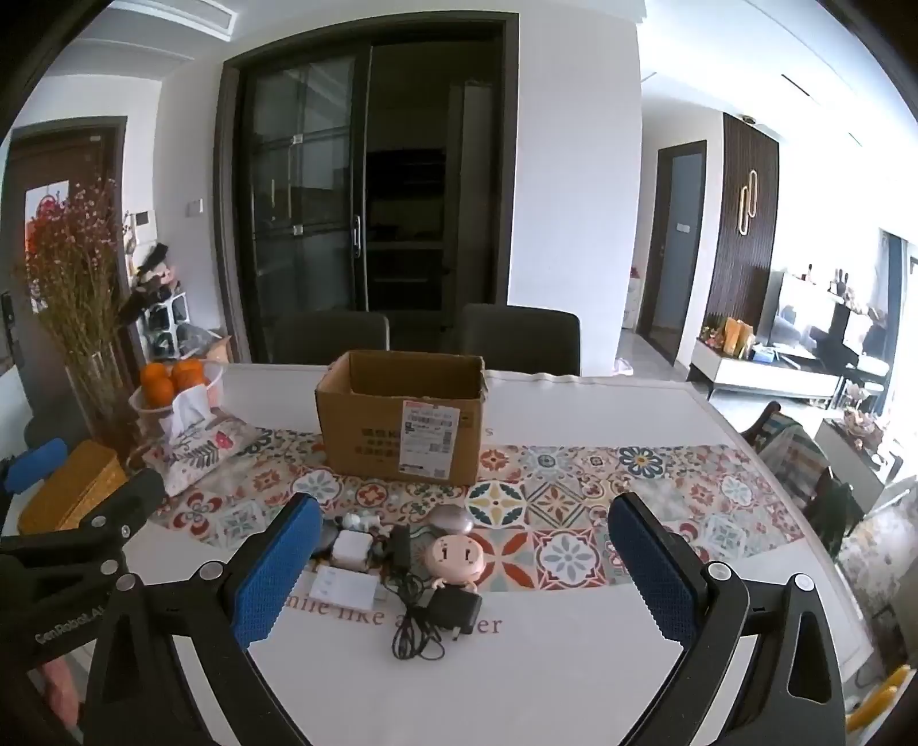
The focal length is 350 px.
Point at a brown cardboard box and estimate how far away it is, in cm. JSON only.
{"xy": [393, 412], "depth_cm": 46.6}
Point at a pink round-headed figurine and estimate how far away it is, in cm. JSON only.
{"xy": [454, 558], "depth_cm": 37.2}
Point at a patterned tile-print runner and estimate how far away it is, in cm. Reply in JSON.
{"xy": [537, 506], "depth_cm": 49.1}
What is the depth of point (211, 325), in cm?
168.1
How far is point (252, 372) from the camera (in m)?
0.84
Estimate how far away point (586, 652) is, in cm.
29.0
